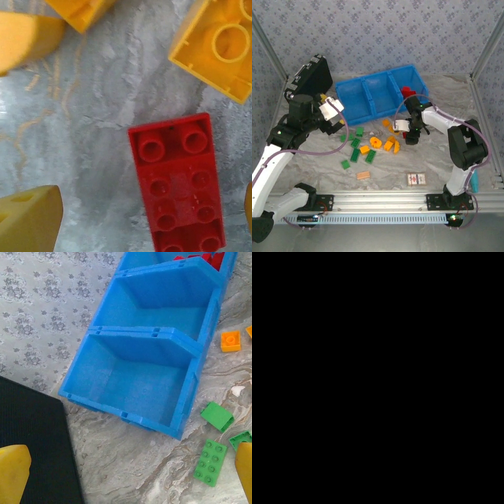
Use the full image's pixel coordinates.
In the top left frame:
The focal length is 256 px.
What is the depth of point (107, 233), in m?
0.128
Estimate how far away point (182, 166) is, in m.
0.100
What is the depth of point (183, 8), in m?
0.103
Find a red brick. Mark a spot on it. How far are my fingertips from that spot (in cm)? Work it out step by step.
Where the fingertips would meet: at (153, 194), depth: about 9.3 cm
Red brick: at (179, 183), depth: about 10.2 cm
Ahead = object depth - fingertip depth = 10.2 - 9.3 = 0.9 cm
Right of the fingertips: about 1.0 cm
Down from the fingertips: about -0.1 cm
Distance = sqrt(ahead^2 + right^2 + down^2) = sqrt(0.9^2 + 1.0^2 + (-0.1)^2) = 1.3 cm
